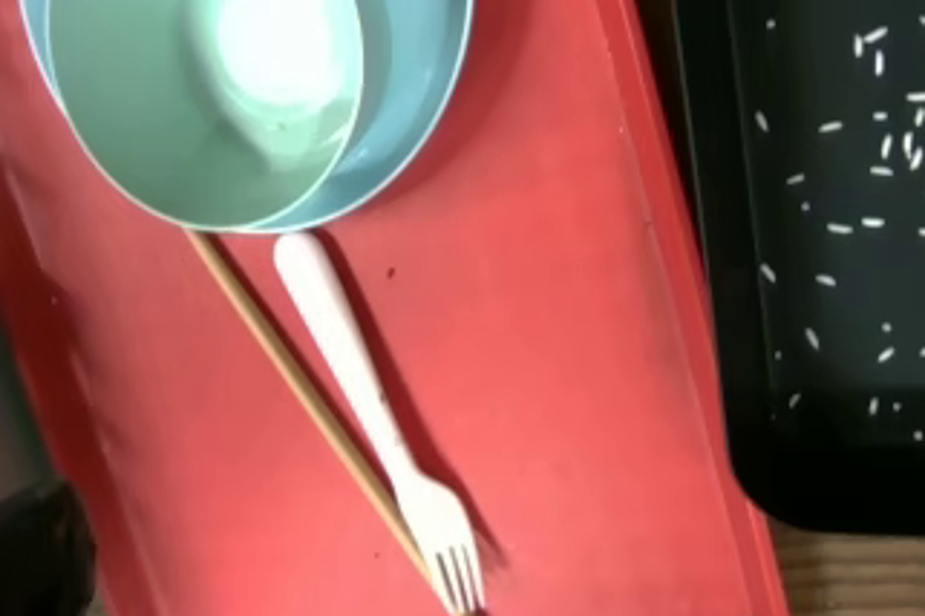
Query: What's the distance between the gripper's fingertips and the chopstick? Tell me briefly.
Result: About 294 mm straight-line.
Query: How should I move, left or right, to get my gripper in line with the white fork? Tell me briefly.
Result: Left.
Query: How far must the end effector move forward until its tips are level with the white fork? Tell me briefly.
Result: 201 mm more.
